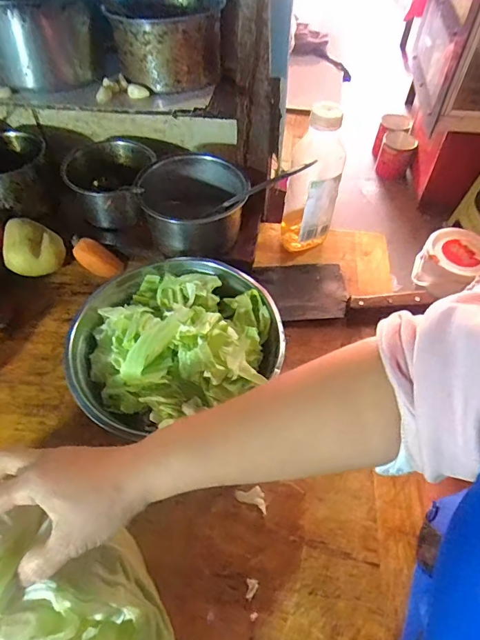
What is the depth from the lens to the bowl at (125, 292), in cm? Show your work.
Edges: (68, 389), (270, 294)
Real size parallel to the image plane ≈ 27.0 cm
Size in pixels = √((270 − 68)² + (389 − 294)²) = 223 px
Focal length ≈ 440 px
Depth = focal length × real size ÷ size in pixels = 440 × 27.0 ÷ 223 = 53.3 cm
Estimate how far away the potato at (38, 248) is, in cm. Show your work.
Edges: (2, 248), (66, 248)
Real size parallel to the image plane ≈ 8.8 cm
Size in pixels = 66 − 2 = 64 px
Depth = focal length × real size ÷ size in pixels = 440 × 8.8 ÷ 64 = 60.5 cm
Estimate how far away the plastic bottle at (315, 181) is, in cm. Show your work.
Edges: (328, 102), (302, 251)
Real size parallel to the image plane ≈ 20.8 cm
Size in pixels = √((328 − 302)² + (251 − 102)²) = 151 px
Depth = focal length × real size ÷ size in pixels = 440 × 20.8 ÷ 151 = 60.6 cm
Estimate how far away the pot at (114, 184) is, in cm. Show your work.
Edges: (62, 161), (156, 161)
Real size parallel to the image plane ≈ 14.3 cm
Size in pixels = 156 − 62 = 94 px
Depth = focal length × real size ÷ size in pixels = 440 × 14.3 ÷ 94 = 66.9 cm
